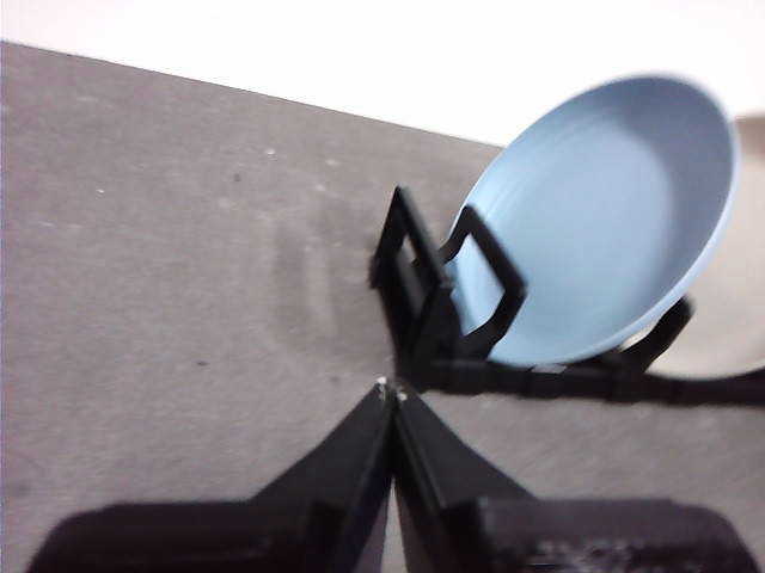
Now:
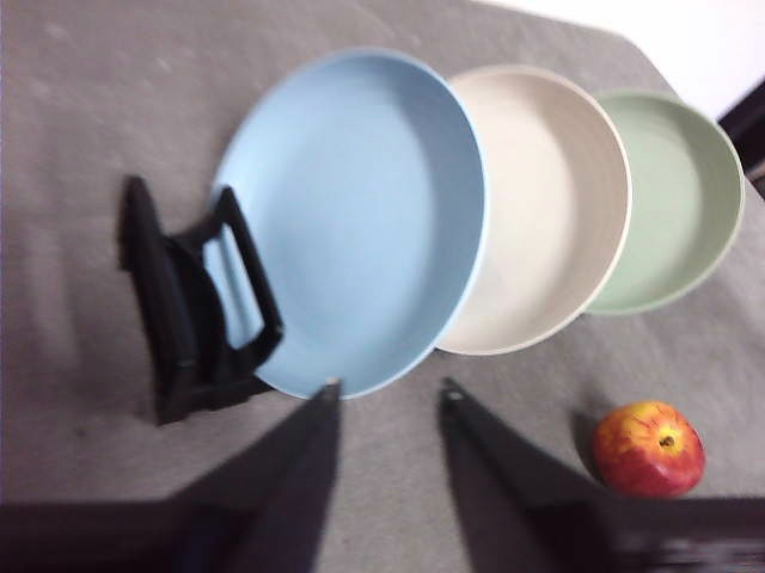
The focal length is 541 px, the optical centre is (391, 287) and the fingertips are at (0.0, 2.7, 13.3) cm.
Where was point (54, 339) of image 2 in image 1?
[320, 318]
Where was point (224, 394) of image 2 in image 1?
[459, 378]
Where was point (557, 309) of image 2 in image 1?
out of view
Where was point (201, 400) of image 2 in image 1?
[439, 375]
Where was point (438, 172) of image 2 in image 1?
[677, 177]
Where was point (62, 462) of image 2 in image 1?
[320, 395]
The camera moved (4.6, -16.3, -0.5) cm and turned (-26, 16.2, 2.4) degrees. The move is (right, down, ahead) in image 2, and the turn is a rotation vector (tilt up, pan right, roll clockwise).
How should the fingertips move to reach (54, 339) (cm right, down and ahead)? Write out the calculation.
In image 1: (320, 318)
Lens distortion: small
Corrected for the turn = (320, 318) rotated by (26, -16.2, -2.4) degrees = (133, 57)
Disparity in y = 57 - 339 = -282 px
Pixels from centre = 57 - 287 = -230 px
Depth = (focal length * move down - pixels from centre * move ahead) / disparity = (541 * (-16.3) - (-230) * (-0.5)) / (-282) = (-8818.3 - 115) / (-282) = -8933.3 / (-282) = 31.7 cm
Right of the camera: about -19.6 cm
Down from the camera: about 3.1 cm
From the fingertips = (right, down, depth) - fingertips = (-19.6, 3.1, 31.7) - (0.0, 2.7, 13.3) = (-19.6, 0.4, 18.4) cm
Would closing now pinch that exact spot? no
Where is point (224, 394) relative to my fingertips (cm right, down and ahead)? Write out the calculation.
In image 1: (459, 378)
Lens distortion: small
Corrected for the turn = (459, 378) rotated by (26, -16.2, -2.4) degrees = (300, 126)
Disparity in y = 126 - 394 = -268 px
Pixels from centre = 126 - 287 = -161 px
Depth = (focal length * move down - pixels from centre * move ahead) / disparity = (541 * (-16.3) - (-161) * (-0.5)) / (-268) = (-8818.3 - 80.5) / (-268) = -8898.8 / (-268) = 33.2 cm
Right of the camera = (x - centre x) * depth / focal length = (224 - 391) * 33.2 / 541 = -10.2 cm
Down from the camera = (y - centre y) * depth / focal length = (394 - 287) * 33.2 / 541 = 6.6 cm
From the fingertips = (right, down, depth) - fingertips = (-10.2, 6.6, 33.2) - (0.0, 2.7, 13.3) = (-10.2, 3.9, 19.9) cm
Would closing now pinch that exact spot? no
